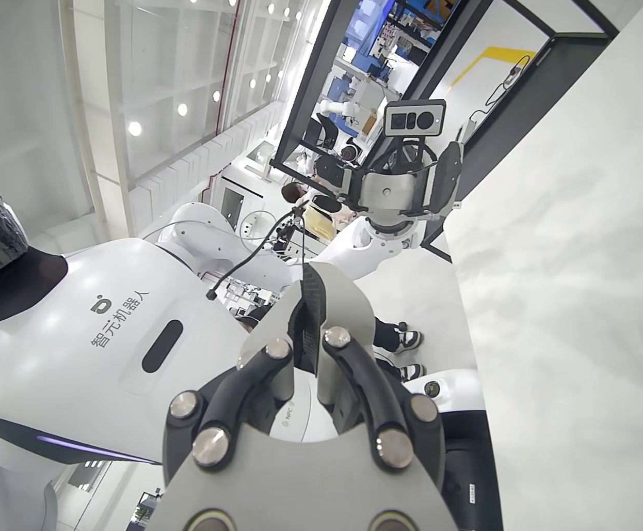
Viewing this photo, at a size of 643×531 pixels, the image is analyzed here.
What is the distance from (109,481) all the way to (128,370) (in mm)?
4042

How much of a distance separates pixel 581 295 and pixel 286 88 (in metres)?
5.625

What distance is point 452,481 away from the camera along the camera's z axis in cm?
55.4

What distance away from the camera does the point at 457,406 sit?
57.8 cm

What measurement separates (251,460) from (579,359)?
12.91 inches

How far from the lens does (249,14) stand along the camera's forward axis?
3175 millimetres

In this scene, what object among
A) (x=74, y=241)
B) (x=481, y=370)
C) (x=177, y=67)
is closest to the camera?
(x=481, y=370)

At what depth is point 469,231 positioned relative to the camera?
0.474 metres

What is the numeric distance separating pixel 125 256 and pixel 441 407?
28.54 inches

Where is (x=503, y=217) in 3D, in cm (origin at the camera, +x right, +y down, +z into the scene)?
(30.2, -7.9, 40.7)

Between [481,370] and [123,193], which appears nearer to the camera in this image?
[481,370]

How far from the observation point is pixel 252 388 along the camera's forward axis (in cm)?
7.1

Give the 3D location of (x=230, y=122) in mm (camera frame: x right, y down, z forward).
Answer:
(-1600, -2510, 4192)

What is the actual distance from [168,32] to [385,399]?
3.870 meters

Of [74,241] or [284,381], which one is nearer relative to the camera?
[284,381]

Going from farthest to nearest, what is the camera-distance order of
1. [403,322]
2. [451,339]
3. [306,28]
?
[306,28]
[403,322]
[451,339]

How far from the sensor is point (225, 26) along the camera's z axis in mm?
3113

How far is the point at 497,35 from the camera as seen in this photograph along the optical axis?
1759 millimetres

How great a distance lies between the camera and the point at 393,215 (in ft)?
0.976

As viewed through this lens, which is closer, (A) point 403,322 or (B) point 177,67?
(A) point 403,322

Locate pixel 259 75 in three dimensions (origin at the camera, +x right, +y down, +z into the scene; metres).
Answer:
(-1.142, -3.479, 4.291)

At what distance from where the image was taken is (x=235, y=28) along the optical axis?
10.696 ft

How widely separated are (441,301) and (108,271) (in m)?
1.292
